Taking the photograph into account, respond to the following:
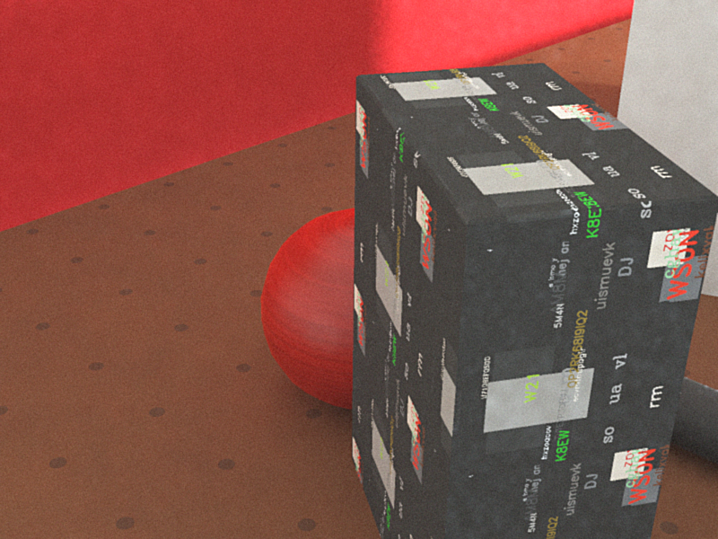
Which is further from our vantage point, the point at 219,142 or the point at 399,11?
the point at 399,11

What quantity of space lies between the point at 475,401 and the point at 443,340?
16 mm

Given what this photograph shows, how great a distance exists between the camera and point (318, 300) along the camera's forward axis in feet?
1.173

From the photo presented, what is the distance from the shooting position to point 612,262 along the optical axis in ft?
0.751

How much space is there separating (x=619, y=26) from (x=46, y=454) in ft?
2.247

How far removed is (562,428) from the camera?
0.819 feet

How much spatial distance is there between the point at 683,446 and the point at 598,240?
0.578 ft

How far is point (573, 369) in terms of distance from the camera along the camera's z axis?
0.792 feet

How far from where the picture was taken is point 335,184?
1.923ft

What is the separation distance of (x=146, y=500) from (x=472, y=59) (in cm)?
60.3

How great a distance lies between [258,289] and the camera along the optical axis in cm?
47.9

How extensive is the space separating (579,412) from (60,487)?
0.649 feet

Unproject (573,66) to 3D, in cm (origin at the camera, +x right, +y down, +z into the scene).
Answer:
(16.9, -15.9, 78.7)

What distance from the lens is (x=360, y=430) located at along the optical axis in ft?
1.149

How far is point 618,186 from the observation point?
231mm

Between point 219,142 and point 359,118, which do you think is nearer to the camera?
point 359,118

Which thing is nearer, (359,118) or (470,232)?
(470,232)

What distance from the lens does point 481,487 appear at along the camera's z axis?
0.253 m

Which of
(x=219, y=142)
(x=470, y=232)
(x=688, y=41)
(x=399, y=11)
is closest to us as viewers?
(x=470, y=232)

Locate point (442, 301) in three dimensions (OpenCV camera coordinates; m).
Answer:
(0.020, 0.008, 0.238)

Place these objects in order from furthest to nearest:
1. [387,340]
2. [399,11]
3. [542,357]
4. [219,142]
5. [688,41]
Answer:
[399,11]
[219,142]
[688,41]
[387,340]
[542,357]

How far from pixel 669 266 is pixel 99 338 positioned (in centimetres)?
28.1

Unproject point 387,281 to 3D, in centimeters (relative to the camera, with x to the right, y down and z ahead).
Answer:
(0.8, 0.3, 28.9)
